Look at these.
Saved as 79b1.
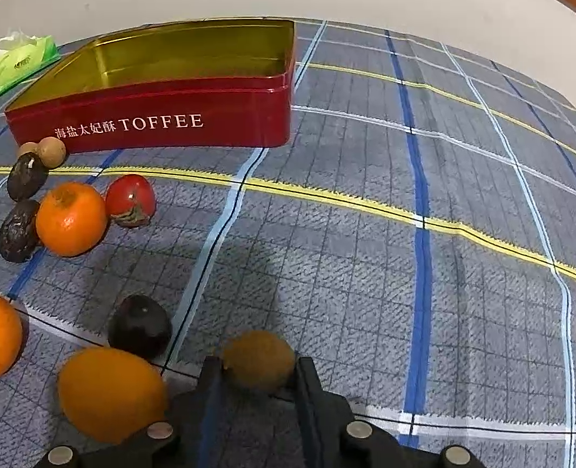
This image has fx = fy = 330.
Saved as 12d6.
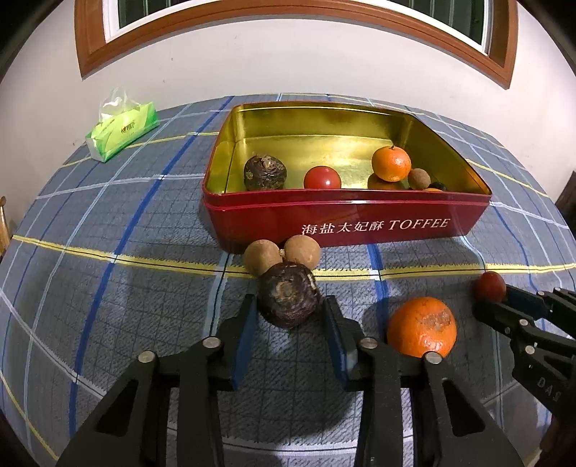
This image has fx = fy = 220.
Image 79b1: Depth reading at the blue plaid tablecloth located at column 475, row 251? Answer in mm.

170

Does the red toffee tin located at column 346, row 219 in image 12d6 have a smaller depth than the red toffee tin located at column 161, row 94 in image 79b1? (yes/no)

yes

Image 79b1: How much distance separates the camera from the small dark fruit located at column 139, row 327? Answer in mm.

114

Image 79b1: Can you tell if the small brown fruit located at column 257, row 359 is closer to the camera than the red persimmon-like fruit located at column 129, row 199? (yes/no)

yes

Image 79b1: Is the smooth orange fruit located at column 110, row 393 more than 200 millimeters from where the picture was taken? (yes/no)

no

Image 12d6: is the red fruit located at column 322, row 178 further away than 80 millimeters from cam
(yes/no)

yes

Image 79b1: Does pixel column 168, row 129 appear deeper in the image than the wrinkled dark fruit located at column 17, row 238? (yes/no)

yes

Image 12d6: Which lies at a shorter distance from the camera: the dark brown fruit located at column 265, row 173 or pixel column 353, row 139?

dark brown fruit located at column 265, row 173

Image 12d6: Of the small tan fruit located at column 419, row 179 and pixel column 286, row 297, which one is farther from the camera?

small tan fruit located at column 419, row 179

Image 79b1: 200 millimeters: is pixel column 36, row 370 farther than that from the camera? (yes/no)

no

